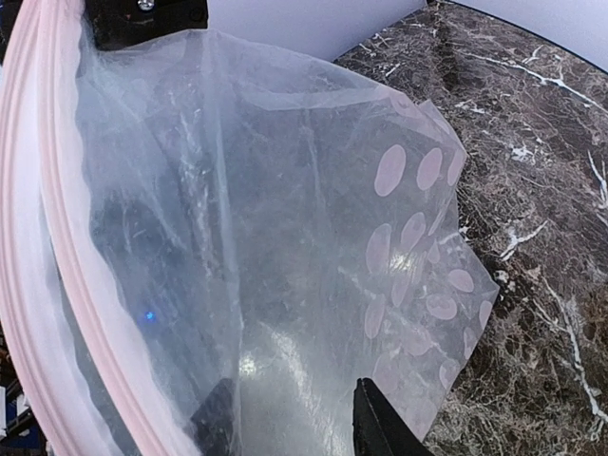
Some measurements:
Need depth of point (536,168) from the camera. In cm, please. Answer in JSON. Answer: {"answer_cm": 30.5}
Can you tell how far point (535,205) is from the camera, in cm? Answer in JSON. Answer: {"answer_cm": 28.9}
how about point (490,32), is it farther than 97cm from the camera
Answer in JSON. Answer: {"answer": false}
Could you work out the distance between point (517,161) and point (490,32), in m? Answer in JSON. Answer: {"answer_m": 0.297}
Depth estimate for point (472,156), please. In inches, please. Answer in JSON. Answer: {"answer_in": 13.8}
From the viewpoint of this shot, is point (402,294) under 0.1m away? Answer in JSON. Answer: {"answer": false}
